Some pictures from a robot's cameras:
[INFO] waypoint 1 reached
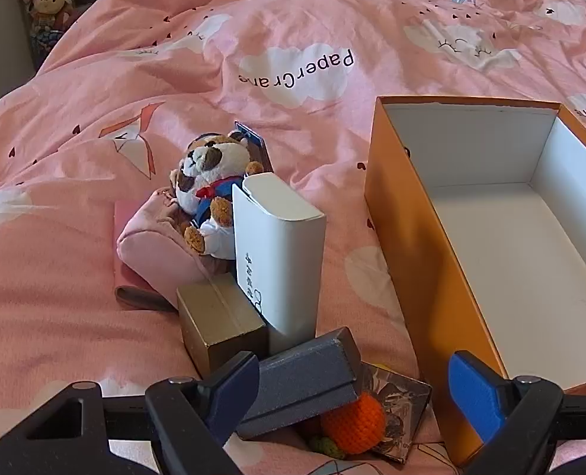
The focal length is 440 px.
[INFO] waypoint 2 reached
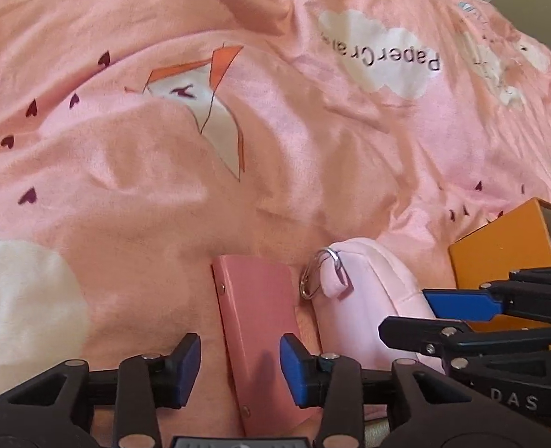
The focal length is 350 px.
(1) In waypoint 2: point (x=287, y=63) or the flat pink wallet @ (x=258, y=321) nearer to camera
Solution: the flat pink wallet @ (x=258, y=321)
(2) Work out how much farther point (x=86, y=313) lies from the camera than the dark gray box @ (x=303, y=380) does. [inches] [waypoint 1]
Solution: about 2.5 inches
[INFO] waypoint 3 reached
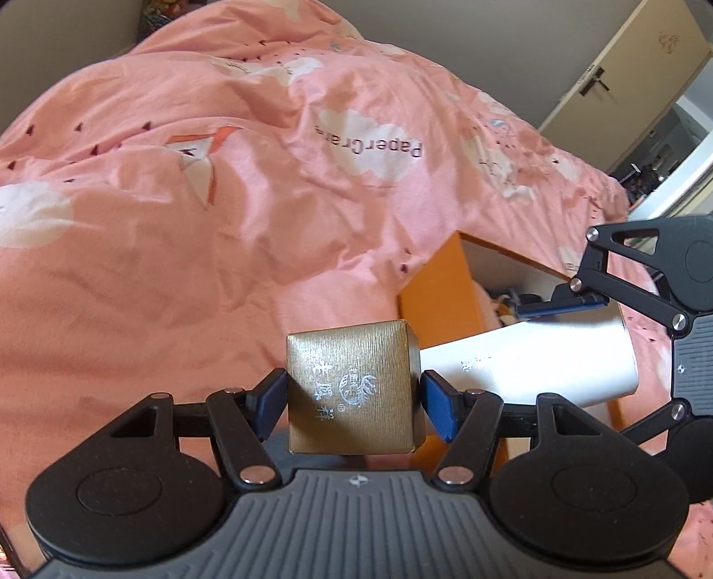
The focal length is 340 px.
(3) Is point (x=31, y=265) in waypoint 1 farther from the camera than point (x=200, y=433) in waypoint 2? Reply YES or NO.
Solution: YES
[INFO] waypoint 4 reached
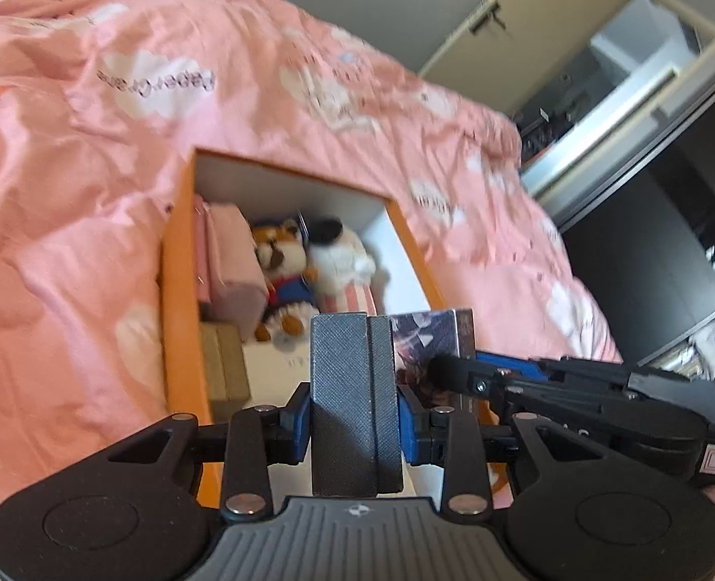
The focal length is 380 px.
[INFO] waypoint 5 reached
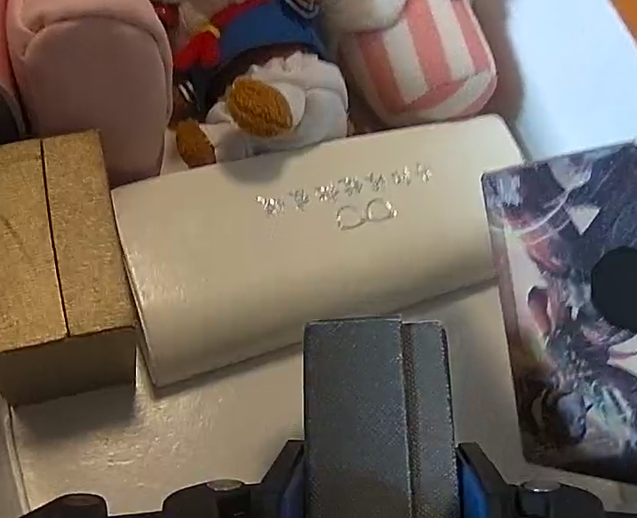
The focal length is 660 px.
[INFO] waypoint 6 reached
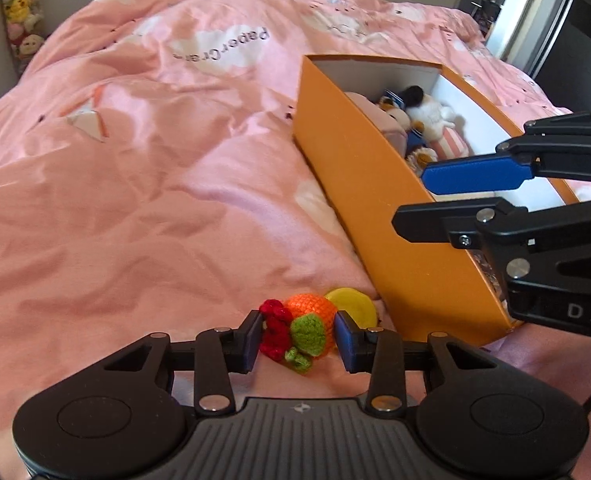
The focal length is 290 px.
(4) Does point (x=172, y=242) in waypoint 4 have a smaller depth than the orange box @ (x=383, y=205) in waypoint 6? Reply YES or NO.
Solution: NO
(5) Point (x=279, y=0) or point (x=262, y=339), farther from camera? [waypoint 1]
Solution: point (x=279, y=0)
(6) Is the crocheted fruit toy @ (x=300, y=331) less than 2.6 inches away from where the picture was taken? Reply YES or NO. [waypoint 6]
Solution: NO
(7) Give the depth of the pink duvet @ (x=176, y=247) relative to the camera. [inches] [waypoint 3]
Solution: about 10.0 inches
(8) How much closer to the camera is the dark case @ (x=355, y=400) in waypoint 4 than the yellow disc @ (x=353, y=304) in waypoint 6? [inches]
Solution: 4.2 inches
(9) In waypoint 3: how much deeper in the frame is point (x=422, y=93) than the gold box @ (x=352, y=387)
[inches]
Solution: about 16.6 inches
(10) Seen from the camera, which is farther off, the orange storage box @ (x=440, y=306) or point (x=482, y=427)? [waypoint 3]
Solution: the orange storage box @ (x=440, y=306)
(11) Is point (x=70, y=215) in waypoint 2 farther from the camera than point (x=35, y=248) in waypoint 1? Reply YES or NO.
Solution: NO
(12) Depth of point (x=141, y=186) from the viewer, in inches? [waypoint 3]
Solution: about 9.6 inches
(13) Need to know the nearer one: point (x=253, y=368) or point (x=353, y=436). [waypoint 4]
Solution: point (x=353, y=436)
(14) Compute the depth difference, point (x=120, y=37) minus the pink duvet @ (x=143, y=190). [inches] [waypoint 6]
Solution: about 9.6 inches
